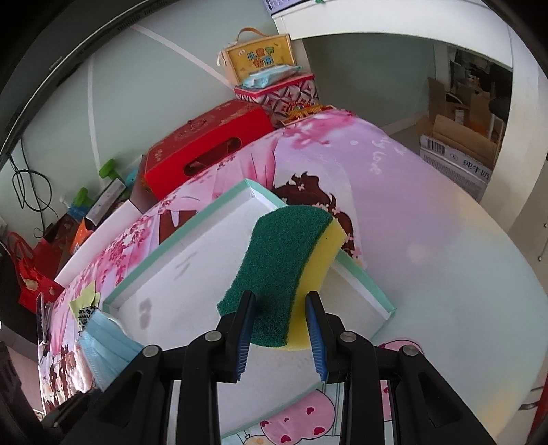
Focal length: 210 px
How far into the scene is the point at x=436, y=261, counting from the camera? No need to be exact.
16 cm.
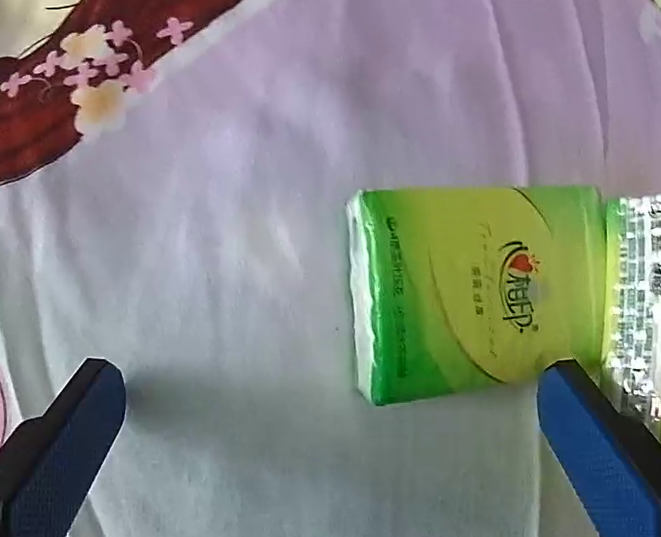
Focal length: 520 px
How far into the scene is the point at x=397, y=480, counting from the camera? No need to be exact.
12 cm.
